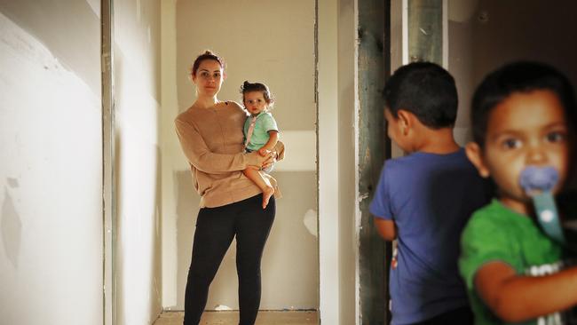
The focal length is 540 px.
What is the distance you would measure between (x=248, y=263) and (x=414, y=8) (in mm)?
1497

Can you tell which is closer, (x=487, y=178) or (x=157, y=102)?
(x=487, y=178)

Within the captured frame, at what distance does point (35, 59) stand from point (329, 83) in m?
1.44

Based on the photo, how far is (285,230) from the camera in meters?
3.69

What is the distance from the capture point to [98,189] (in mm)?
2178

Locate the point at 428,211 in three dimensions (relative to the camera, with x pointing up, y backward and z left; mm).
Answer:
(-105, -1146, -298)

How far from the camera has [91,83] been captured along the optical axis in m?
2.10

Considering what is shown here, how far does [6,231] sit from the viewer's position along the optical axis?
1.42m

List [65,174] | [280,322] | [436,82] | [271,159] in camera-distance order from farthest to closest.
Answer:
[280,322] → [271,159] → [65,174] → [436,82]

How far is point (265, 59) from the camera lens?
12.1ft

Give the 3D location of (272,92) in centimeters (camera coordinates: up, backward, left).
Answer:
(48, -369, 11)

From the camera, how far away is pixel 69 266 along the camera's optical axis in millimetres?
1860

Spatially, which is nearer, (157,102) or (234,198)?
(234,198)

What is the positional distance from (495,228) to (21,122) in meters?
1.29

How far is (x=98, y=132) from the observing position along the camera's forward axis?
7.17ft

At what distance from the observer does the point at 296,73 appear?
3691 millimetres

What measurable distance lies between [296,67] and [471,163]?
8.68 feet

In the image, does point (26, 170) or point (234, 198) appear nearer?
point (26, 170)

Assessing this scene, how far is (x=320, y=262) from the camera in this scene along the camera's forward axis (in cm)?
274

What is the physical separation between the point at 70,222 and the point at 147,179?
1357 millimetres

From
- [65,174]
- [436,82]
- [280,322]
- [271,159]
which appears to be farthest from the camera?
[280,322]

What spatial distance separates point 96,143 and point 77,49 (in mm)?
390

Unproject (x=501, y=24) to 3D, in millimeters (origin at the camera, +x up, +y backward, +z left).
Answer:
(324, -1262, -499)
